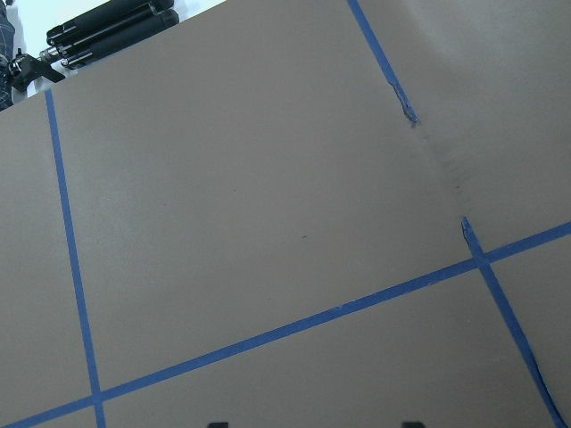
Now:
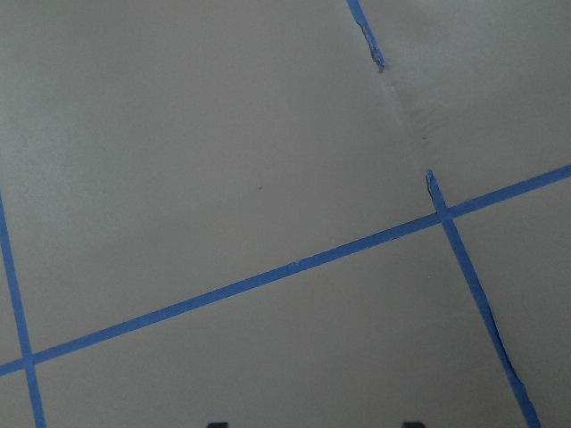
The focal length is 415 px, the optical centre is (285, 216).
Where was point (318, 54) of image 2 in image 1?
[354, 113]
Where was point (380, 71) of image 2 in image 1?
[413, 126]
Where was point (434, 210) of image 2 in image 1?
[470, 256]
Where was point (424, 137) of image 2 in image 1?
[457, 186]
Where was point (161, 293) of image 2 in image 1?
[216, 336]
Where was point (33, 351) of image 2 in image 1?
[101, 389]
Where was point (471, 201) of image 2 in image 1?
[507, 246]
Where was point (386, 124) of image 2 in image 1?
[421, 175]
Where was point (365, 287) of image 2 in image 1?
[406, 331]
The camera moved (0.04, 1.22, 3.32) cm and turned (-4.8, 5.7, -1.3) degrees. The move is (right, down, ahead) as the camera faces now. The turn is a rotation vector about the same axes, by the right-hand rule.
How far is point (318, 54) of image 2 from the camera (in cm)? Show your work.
Match in image 1: (354, 113)
Lens distortion: small
With the camera's turn undone = (354, 113) rotated by (4.8, -5.7, 1.3) degrees = (316, 78)
Disparity in y = 78 − 54 = 24 px
Pixels from centre = 78 − 216 = -138 px
Depth = (focal length × move down − pixels from centre × move ahead) ÷ disparity = (415 × 1.22 − (-138) × 3.32) ÷ 24 = (506.3 − (-458.16)) ÷ 24 = 964.46 ÷ 24 = 40.2 cm
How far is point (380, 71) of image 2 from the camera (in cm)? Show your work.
Match in image 1: (413, 126)
Lens distortion: small
With the camera's turn undone = (413, 126) rotated by (4.8, -5.7, 1.3) degrees = (374, 94)
Disparity in y = 94 − 71 = 23 px
Pixels from centre = 94 − 216 = -122 px
Depth = (focal length × move down − pixels from centre × move ahead) ÷ disparity = (415 × 1.22 − (-122) × 3.32) ÷ 23 = (506.3 − (-405.04)) ÷ 23 = 911.34 ÷ 23 = 39.6 cm
